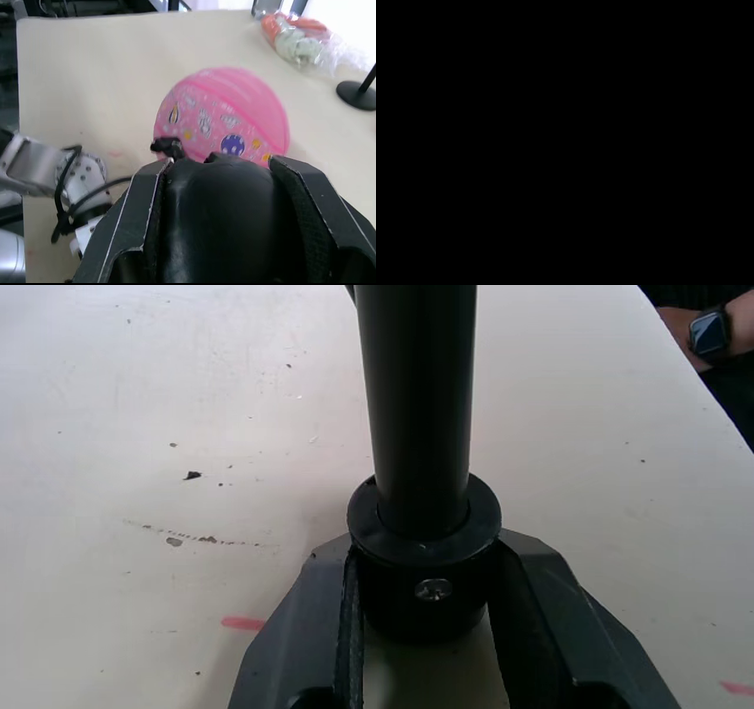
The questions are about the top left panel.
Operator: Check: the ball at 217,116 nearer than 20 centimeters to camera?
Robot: no
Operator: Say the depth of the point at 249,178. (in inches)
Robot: Maybe 3.0 inches.
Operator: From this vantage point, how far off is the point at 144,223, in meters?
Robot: It's roughly 0.061 meters from the lens.
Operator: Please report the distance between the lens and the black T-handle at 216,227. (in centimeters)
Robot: Close to 6.7 centimeters.
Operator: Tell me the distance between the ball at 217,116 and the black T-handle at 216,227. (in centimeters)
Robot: Estimated: 23.2 centimeters.
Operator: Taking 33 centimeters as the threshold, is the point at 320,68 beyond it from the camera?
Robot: yes
